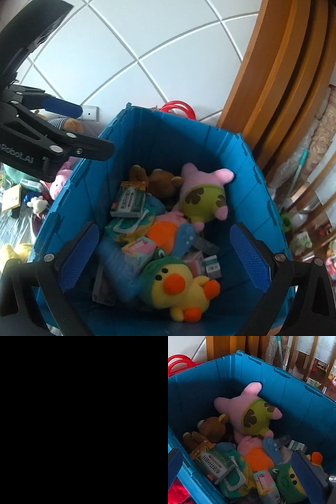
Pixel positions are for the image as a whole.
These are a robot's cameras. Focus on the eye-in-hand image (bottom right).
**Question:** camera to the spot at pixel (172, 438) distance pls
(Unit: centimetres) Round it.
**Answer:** 21 cm

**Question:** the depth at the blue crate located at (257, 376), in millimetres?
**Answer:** 487 mm

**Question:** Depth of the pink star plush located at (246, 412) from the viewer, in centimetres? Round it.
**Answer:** 46 cm

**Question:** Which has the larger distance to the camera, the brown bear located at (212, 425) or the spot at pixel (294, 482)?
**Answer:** the brown bear located at (212, 425)

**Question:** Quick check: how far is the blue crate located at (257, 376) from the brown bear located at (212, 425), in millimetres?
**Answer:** 242 mm

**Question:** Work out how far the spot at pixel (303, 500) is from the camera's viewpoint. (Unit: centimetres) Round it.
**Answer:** 32 cm

